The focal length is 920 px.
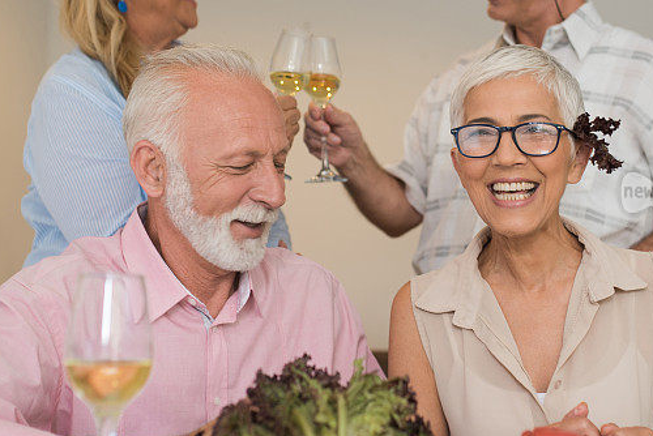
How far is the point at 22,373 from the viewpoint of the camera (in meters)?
1.56

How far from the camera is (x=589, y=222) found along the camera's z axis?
2575mm

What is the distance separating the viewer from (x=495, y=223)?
1.86 meters

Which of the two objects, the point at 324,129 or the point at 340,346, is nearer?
the point at 340,346

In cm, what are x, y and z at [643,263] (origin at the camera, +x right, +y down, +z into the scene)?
(66, 9, 188)

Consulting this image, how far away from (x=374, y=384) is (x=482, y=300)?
0.83m

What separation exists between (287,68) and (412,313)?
72 centimetres

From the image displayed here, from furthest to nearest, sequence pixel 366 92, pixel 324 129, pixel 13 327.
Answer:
pixel 366 92 → pixel 324 129 → pixel 13 327

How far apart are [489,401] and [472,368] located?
0.24 ft

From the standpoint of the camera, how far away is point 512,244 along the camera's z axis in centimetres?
192

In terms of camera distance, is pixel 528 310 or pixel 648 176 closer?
pixel 528 310

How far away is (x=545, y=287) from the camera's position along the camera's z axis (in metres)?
1.90

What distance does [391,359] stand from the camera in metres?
1.89

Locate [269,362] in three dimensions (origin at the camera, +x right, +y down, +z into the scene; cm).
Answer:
(-11, 28, 184)

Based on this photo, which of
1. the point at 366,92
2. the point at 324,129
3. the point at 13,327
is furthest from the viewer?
the point at 366,92

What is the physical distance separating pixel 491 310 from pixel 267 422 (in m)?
0.90

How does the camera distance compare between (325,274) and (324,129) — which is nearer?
(325,274)

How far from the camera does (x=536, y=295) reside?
190cm

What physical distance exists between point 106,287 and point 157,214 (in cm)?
88

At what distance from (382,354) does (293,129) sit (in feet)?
8.43

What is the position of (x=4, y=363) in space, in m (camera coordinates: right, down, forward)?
(-0.52, 0.24, 1.54)

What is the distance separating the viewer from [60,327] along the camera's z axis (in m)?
1.64

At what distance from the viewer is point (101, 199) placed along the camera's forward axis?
204 centimetres
